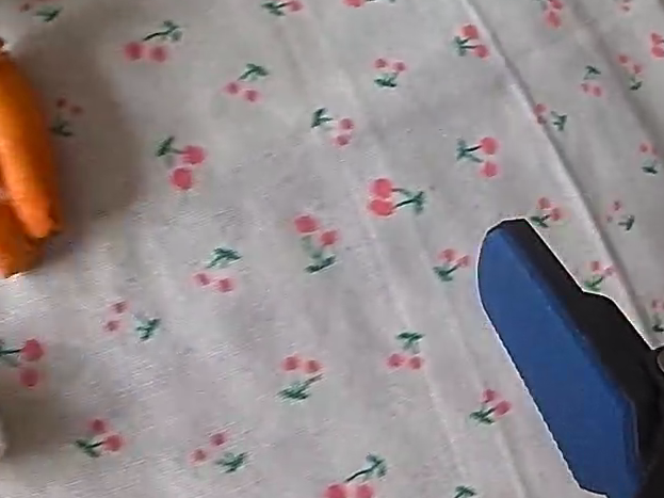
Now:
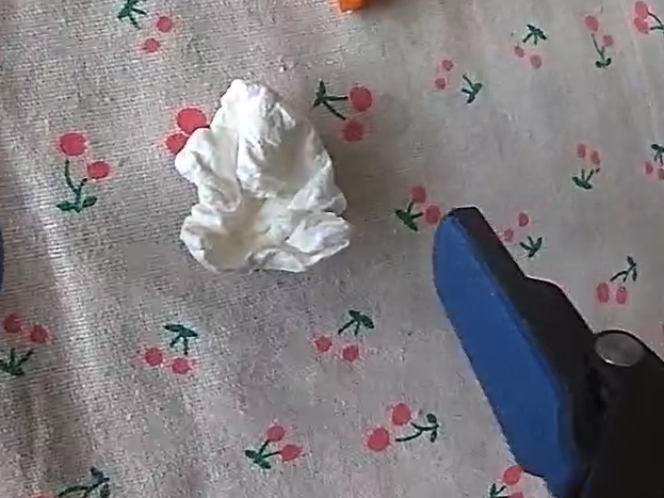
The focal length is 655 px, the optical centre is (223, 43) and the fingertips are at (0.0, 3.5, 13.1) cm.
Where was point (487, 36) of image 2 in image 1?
[165, 272]
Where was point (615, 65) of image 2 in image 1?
[339, 263]
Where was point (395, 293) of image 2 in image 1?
out of view
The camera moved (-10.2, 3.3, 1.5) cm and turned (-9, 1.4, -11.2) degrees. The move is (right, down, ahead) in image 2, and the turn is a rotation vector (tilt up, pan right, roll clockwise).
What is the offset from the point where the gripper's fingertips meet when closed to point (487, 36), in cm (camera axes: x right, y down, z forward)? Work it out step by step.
In image 1: (165, 272)
Lens distortion: noticeable, but triangulation still works here
Without the rotation = (165, 272) rotated by (9, -1.4, 11.2) degrees = (119, 146)
Shift in x = 119 - 487 = -368 px
Pixels from centre = 119 - 223 = -104 px
Depth = (focal length × move right - pixels from centre × move ahead) / shift = (655 × (-10.2) - (-104) × 1.5) / (-368) = (-6681 - (-156)) / (-368) = -6525 / (-368) = 17.7 cm
Right of the camera ≈ 7.6 cm
Down from the camera ≈ -0.2 cm
From the fingertips = (right, down, depth) - fingertips = (7.6, -0.2, 17.7) - (0.0, 3.5, 13.1) = (7.6, -3.7, 4.6) cm
Between the fingers? no
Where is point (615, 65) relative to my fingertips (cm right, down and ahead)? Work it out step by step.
In image 1: (339, 263)
Lens distortion: too large to triangulate
Depth ≈ 17.6 cm
Right of the camera ≈ 12.1 cm
Down from the camera ≈ 0.7 cm
From the fingertips = (right, down, depth) - fingertips = (12.1, 0.7, 17.6) - (0.0, 3.5, 13.1) = (12.1, -2.8, 4.5) cm
Between the fingers? no
